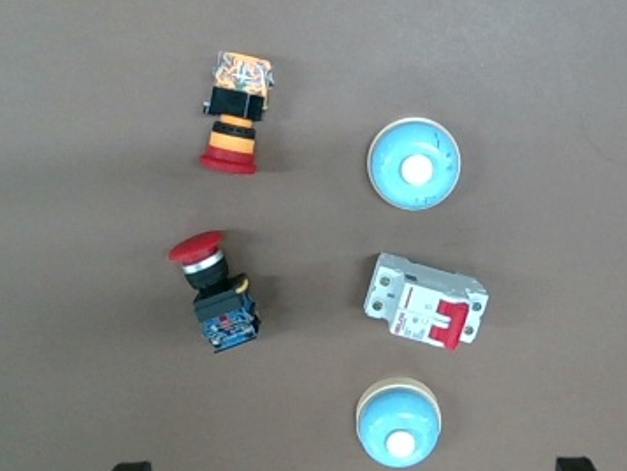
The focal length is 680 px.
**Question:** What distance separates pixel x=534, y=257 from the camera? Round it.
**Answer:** Estimated at 48 cm.

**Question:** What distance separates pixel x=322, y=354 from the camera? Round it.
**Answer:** Estimated at 51 cm.

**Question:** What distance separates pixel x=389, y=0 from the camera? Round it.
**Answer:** Estimated at 45 cm.

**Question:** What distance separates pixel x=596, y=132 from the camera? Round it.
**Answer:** Estimated at 46 cm.

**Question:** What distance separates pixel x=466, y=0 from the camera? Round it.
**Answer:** Estimated at 45 cm.

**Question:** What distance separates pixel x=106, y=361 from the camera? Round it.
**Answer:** Estimated at 52 cm.

